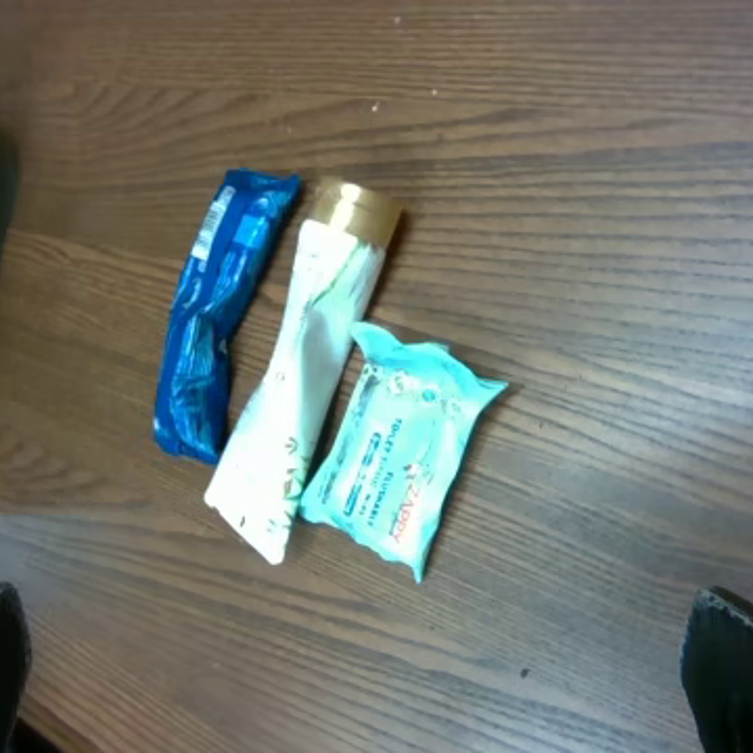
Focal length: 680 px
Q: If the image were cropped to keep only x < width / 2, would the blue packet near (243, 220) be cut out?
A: No.
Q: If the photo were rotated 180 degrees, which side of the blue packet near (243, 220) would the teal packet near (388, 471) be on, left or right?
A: Left.
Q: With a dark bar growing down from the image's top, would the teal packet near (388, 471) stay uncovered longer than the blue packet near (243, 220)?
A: Yes.
